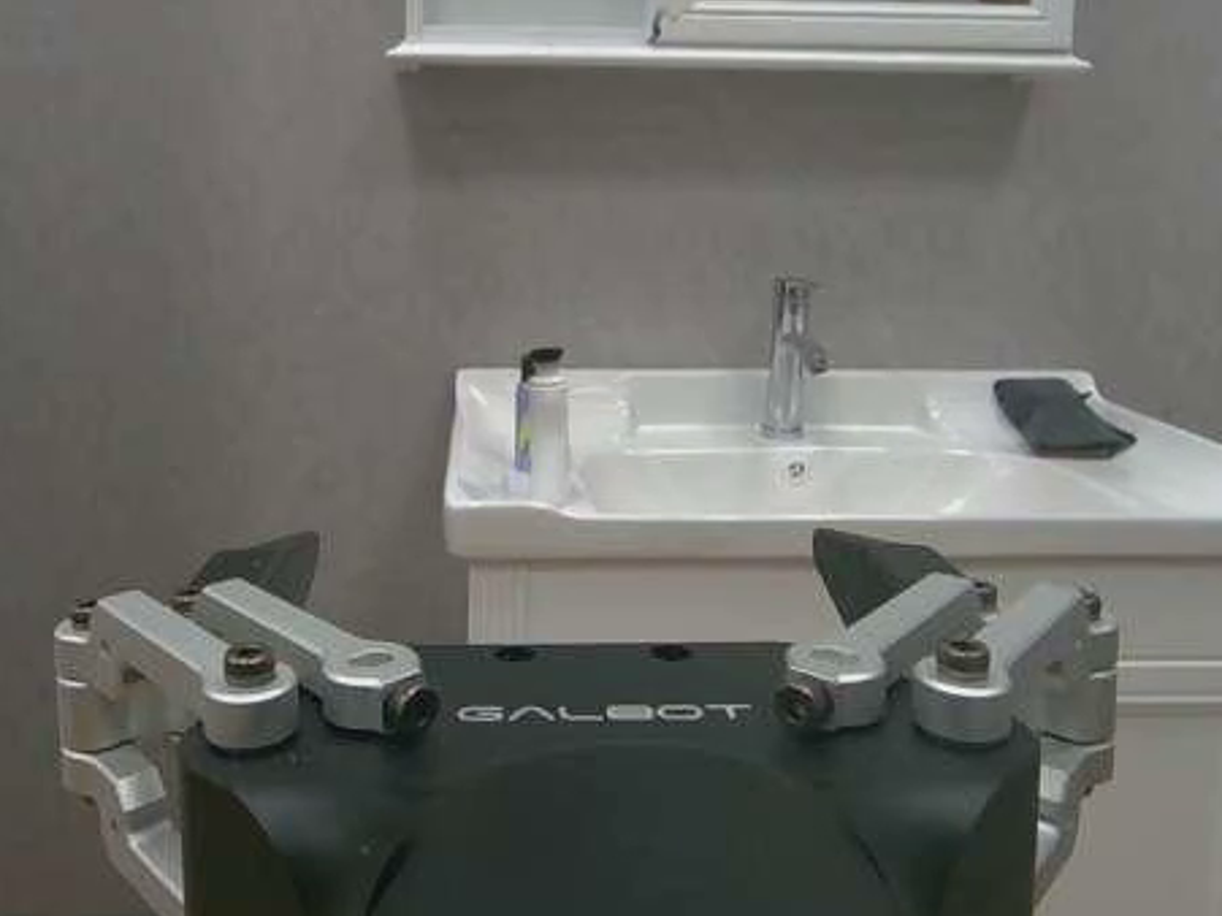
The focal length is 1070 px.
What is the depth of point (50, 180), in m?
1.30
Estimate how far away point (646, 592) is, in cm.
89.2
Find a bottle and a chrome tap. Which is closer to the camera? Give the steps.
Bottle: at (543, 394), depth ~ 98.1 cm
Chrome tap: at (795, 353), depth ~ 125.2 cm
Comparison: 98.1 < 125.2
Closer: bottle
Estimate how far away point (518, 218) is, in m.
1.31
